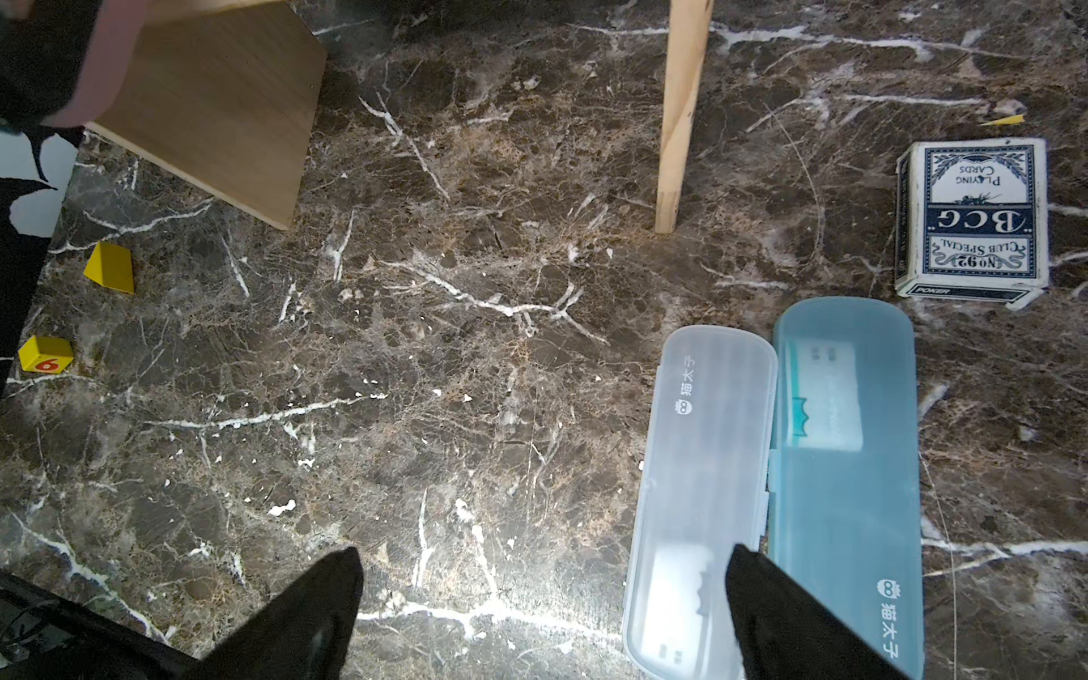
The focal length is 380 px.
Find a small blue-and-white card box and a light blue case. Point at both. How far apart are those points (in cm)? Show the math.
Small blue-and-white card box: at (972, 187), depth ≈ 24.0 cm
Light blue case: at (844, 532), depth ≈ 23.1 cm
Gap in the image plane ≈ 21.7 cm
Depth gap = 24.0 − 23.1 = 0.9 cm
Distance = √(gap in the image plane² + depth gap²) = √(21.7² + 0.9²) = 21.7 cm
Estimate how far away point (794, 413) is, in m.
0.25
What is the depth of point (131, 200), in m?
0.48
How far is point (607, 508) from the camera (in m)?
0.28
